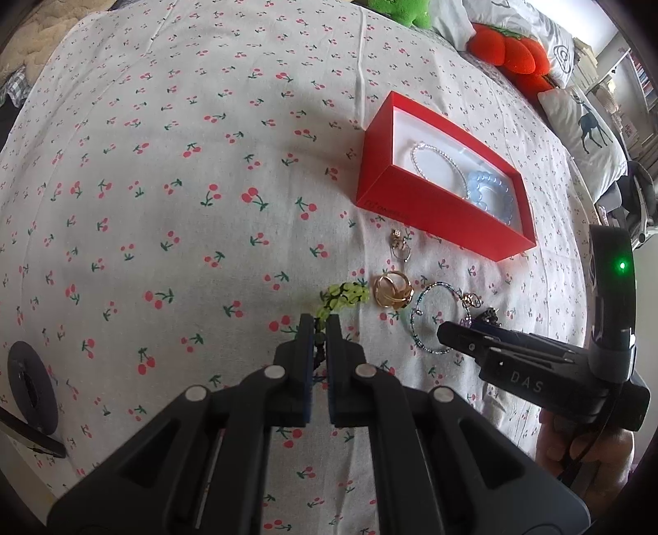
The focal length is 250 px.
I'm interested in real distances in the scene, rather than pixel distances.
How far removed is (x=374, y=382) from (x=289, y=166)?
0.155 meters

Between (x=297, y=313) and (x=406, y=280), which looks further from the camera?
(x=406, y=280)

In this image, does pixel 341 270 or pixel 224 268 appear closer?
pixel 224 268

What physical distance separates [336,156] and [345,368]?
0.168 meters

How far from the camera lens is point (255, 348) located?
140 mm

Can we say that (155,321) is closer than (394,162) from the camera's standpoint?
Yes

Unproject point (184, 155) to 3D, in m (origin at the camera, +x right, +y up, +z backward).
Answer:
(-0.098, 0.076, -0.157)

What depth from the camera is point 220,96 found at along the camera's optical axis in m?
0.184

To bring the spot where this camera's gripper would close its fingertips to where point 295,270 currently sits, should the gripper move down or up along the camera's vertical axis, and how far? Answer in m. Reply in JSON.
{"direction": "up", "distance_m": 0.028}

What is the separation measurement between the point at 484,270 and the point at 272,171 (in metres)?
0.215

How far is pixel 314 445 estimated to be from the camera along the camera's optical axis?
0.408 ft

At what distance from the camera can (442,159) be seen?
0.631ft

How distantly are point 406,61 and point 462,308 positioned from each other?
34.1 cm

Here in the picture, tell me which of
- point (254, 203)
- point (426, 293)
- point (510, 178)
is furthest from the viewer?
point (510, 178)

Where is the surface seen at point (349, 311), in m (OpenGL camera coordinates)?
(0.021, -0.034, -0.163)

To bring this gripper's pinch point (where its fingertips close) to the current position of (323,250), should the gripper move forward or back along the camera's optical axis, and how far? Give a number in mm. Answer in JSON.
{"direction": "forward", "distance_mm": 38}

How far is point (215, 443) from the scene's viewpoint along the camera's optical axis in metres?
0.057

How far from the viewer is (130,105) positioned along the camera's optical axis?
0.159 metres

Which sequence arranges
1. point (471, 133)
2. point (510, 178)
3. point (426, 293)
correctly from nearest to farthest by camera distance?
point (426, 293) < point (510, 178) < point (471, 133)

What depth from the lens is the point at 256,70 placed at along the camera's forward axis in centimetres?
20.1

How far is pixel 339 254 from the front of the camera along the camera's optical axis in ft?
0.562

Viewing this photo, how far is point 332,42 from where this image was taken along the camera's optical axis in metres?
0.245

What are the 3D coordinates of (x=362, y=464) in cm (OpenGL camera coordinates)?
(2.9, -13.7, -12.6)

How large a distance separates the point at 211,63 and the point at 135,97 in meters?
0.088

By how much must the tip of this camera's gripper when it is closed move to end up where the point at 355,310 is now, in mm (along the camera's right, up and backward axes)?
(25, 1, -34)

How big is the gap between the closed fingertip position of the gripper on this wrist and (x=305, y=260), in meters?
0.047

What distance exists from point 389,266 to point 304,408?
138 millimetres
